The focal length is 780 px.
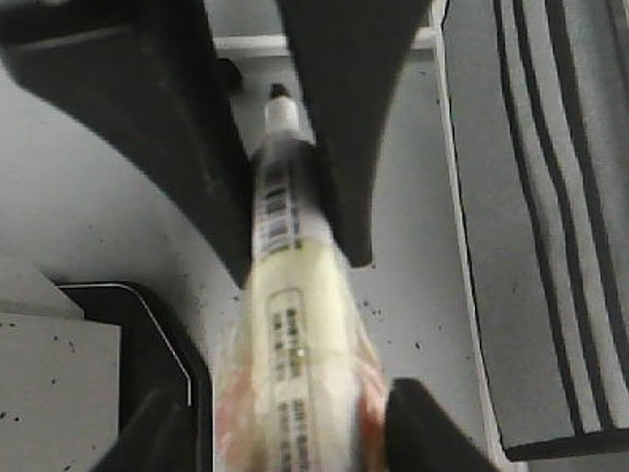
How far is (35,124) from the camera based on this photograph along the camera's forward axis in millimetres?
1188

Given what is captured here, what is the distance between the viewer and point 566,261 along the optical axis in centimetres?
45.1

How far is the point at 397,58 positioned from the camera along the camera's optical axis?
10.7 cm

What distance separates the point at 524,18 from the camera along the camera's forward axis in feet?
1.58

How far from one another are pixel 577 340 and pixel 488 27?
23.8cm

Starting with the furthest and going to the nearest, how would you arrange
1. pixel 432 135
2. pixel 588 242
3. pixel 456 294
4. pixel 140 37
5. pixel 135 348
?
1. pixel 432 135
2. pixel 456 294
3. pixel 135 348
4. pixel 588 242
5. pixel 140 37

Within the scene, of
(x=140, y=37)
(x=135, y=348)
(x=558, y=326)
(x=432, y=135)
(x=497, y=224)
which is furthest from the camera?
(x=432, y=135)

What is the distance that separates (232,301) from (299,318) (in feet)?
3.31

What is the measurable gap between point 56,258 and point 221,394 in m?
1.06

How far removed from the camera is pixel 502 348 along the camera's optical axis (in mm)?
587

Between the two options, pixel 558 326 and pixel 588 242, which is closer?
pixel 588 242

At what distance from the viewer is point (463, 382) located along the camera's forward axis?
1077 millimetres

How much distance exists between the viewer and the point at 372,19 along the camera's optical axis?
100mm

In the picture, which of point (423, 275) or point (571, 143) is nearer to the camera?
point (571, 143)

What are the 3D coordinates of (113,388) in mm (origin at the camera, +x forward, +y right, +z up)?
(875, -228, -173)

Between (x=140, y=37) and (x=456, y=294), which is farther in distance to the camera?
(x=456, y=294)

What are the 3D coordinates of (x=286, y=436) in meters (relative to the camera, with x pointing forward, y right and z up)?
(0.102, -0.004, -0.026)

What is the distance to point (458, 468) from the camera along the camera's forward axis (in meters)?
0.09

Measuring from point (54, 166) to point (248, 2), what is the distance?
15.97 inches

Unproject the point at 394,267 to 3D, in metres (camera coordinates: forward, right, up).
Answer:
(1.127, 0.116, -0.046)

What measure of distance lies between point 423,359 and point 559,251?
25.45 inches

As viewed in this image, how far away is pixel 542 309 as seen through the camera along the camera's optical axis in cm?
49.3
